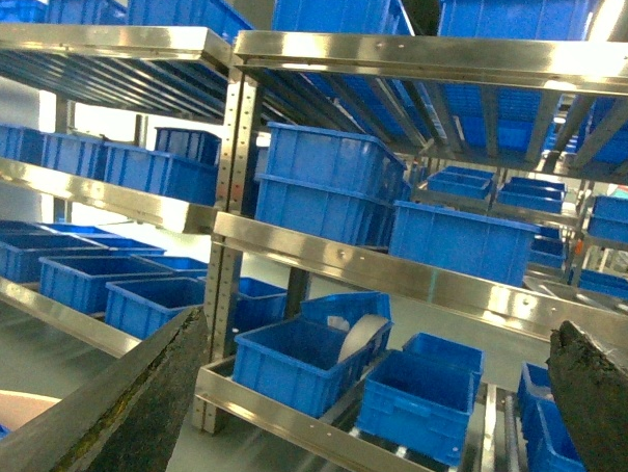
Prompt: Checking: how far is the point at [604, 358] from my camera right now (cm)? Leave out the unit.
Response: 9.6

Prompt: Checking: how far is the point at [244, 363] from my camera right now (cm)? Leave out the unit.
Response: 137.8

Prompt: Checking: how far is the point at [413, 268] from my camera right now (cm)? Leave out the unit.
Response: 108.6

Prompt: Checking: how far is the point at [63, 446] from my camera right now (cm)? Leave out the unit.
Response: 6.4

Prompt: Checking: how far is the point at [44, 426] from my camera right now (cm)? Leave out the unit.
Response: 6.5

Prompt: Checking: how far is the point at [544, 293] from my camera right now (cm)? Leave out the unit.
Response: 102.0

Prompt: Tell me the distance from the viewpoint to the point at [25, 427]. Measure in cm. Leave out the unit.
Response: 7.8

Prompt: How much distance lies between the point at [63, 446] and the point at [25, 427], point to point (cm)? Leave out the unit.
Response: 2.1

